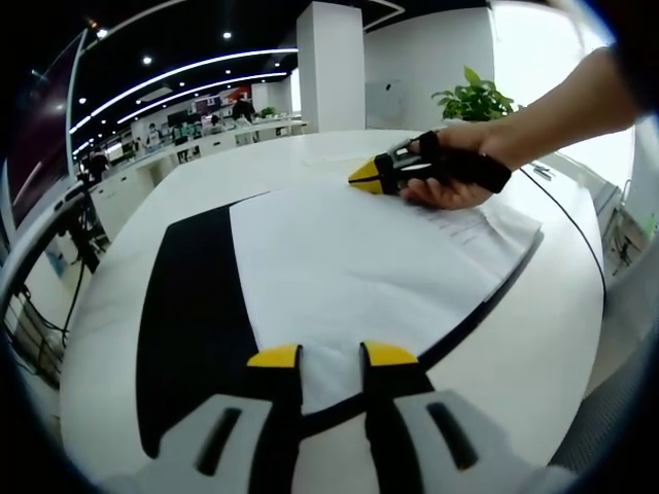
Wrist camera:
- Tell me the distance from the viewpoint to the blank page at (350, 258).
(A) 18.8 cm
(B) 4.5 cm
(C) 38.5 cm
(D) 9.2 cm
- A
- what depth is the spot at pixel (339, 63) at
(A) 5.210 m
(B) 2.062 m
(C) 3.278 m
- B
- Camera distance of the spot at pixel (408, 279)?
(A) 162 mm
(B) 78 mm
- A
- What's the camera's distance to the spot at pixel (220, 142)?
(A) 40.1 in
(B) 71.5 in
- B
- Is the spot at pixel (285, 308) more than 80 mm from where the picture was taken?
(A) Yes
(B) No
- A
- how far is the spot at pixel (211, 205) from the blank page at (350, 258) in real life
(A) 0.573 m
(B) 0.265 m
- B
